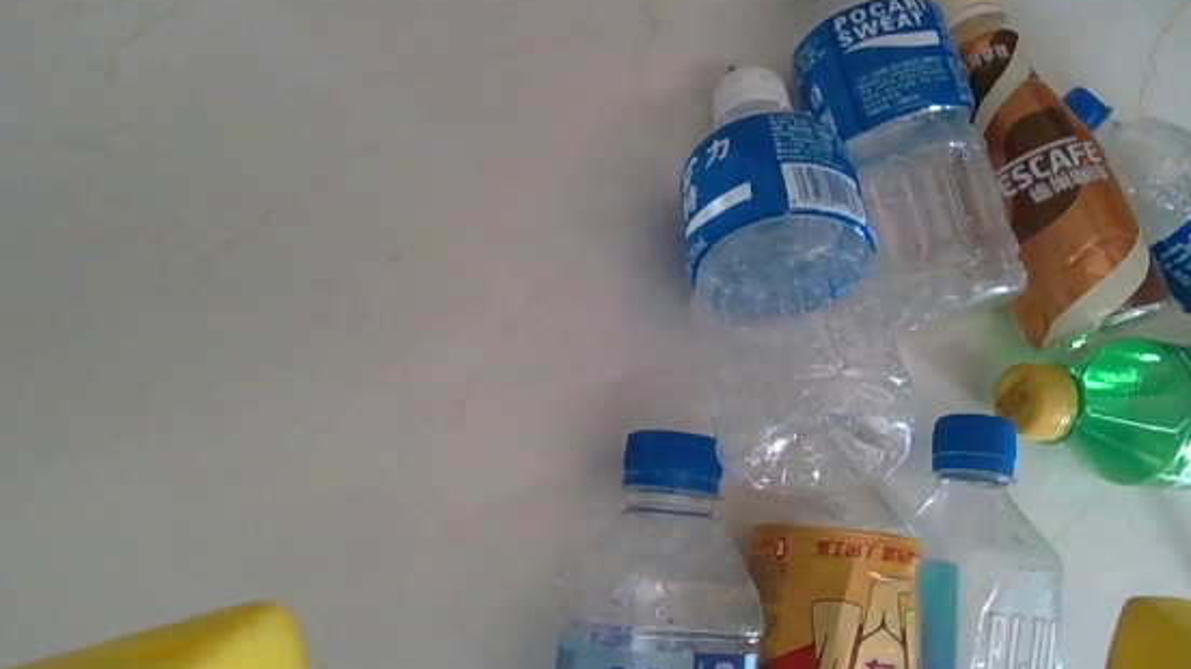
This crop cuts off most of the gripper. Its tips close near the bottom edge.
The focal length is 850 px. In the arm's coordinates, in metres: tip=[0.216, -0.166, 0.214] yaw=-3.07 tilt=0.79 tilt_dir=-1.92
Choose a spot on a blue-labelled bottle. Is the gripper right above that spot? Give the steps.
Blue-labelled bottle: pixel (879, 70)
Where the gripper would land: (469, 589)
Error right in the image: about 0.128 m
Error up in the image: about 0.180 m
Image right, in the arm's axes = (cos(yaw), sin(yaw)) = (cos(-3.07), sin(-3.07)) = (-0.997, -0.072)
Image up, in the arm's axes = (-sin(yaw), cos(yaw)) = (0.072, -0.997)
Move = error right * image right + error up * image up = 0.128 * (-0.997, -0.072) + 0.180 * (0.072, -0.997) = (-0.115, -0.189) m
Goal = tip + move = (0.216, -0.166) + (-0.115, -0.189) = (0.101, -0.355) m
Distance to move = sqrt((-0.115)^2 + (-0.189)^2) = 0.221 m
Lined up (within 0.02 m)? 0.221 >= 0.02, so no
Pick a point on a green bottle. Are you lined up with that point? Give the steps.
Green bottle: pixel (1157, 415)
Where the gripper would land: (469, 589)
Error right in the image: about 0.249 m
Error up in the image: about 0.059 m
Image right, in the arm's axes = (cos(yaw), sin(yaw)) = (cos(-3.07), sin(-3.07)) = (-0.997, -0.072)
Image up, in the arm's axes = (-sin(yaw), cos(yaw)) = (0.072, -0.997)
Move = error right * image right + error up * image up = 0.249 * (-0.997, -0.072) + 0.059 * (0.072, -0.997) = (-0.244, -0.077) m
Goal = tip + move = (0.216, -0.166) + (-0.244, -0.077) = (-0.028, -0.243) m
Distance to move = sqrt((-0.244)^2 + (-0.077)^2) = 0.256 m
Lined up (within 0.02 m)? 0.256 >= 0.02, so no
